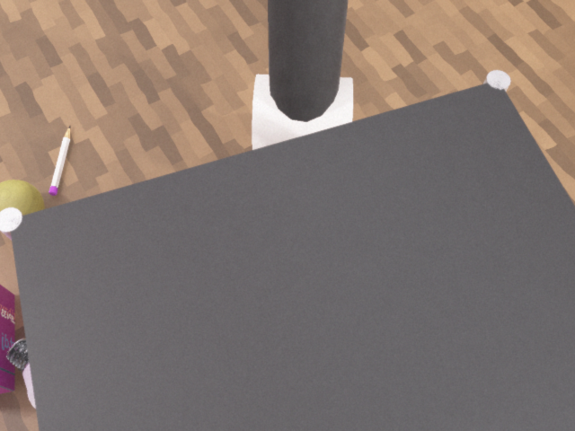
Please estimate how far point (35,95) lies from the pencil seen at (60,163). Roughly is fine. -> 4 in
quick q: point (278,339) farther from cam than the pencil seen at (60,163)? -> no
Is it the case that point (1,197) is closer to the camera than point (356,170)? -> no
What's the depth to point (35,95)? Roughly is fine. -> 28 in
If you stretched a string from point (356,170) straight to point (545,373), how long would it be? Roughly is fine. -> 5 in
Quick sanity check: point (179,189) more than 8 in out from the camera? -> yes
i need the depth for point (353,257)
Roughly is fine. -> 12 in
Is point (545,373) more distant from the camera than 6 in? -> yes
